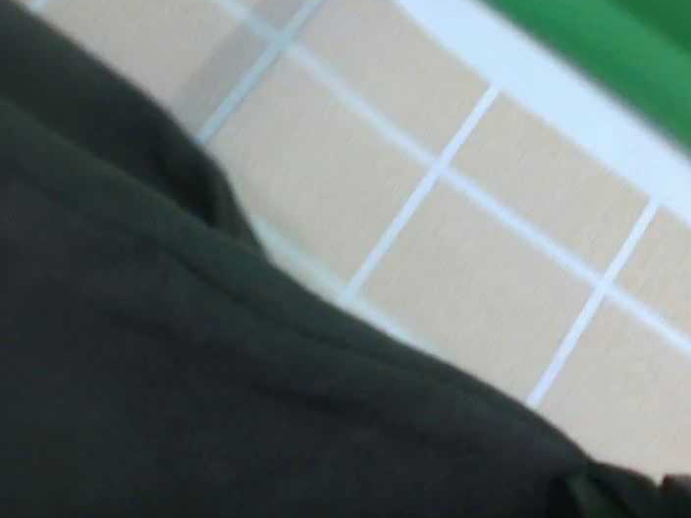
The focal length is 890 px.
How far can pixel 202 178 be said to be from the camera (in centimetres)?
19.4

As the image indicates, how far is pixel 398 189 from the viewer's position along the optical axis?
0.684 feet

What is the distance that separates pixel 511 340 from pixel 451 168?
1.70 inches

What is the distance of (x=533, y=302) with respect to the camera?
20.6 centimetres

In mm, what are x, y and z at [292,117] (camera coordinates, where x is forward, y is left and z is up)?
(209, 12, 33)

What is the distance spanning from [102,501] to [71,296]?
0.139 feet

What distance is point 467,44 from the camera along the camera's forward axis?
0.738 ft

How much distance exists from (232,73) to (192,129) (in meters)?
0.02

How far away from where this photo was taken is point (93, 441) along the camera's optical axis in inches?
6.68

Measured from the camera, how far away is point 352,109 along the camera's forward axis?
21.3 centimetres

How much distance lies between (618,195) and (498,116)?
0.04 m

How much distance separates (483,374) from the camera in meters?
0.20

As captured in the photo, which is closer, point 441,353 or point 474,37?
point 441,353

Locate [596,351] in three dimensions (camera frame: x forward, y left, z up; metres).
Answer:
(0.204, -0.057, -0.021)

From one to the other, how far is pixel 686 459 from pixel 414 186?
3.38 inches

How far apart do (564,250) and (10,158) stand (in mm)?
126

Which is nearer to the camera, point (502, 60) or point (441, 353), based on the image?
point (441, 353)

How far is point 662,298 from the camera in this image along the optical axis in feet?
0.70

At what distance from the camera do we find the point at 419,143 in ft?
0.70

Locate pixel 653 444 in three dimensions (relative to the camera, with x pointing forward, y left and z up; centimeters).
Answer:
(19.9, -6.8, -4.1)
